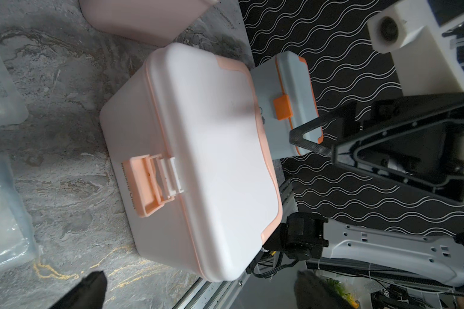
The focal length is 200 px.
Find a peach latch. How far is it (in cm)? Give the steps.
Pixel: (150, 195)
Endpoints: (129, 189), (178, 176)
Span in pixels = sqrt((178 - 129)^2 + (189 - 176)^2) = 51 px
Real span: about 4.2 cm
Distance from the camera = focal length * real span / span in pixels = 200 * 4.2 / 51 = 16.5 cm
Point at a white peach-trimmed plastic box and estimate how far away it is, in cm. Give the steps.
Pixel: (182, 125)
Endpoints: (161, 48), (225, 280)
Span in pixels = sqrt((225 - 161)^2 + (280 - 48)^2) = 241 px
Real span: about 20.3 cm
Distance from the camera = focal length * real span / span in pixels = 200 * 20.3 / 241 = 16.8 cm
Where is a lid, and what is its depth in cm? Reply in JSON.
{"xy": [202, 89], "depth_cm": 19.2}
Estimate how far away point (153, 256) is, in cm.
25.1
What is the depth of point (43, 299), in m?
0.200
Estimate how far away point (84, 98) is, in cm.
25.5
